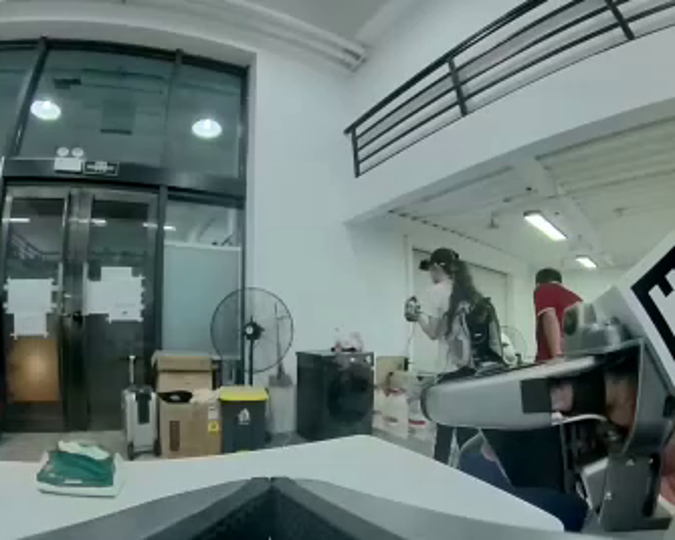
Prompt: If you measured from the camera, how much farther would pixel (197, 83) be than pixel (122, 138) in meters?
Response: 0.66 m.

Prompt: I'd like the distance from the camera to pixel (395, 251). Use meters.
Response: 4.28 m.

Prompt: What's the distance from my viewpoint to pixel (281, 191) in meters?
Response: 3.42 m.

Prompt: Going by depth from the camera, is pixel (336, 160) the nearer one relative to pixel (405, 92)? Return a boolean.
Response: False

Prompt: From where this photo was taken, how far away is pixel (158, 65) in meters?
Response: 3.21 m.

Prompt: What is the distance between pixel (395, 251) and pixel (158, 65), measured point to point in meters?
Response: 3.94 m.

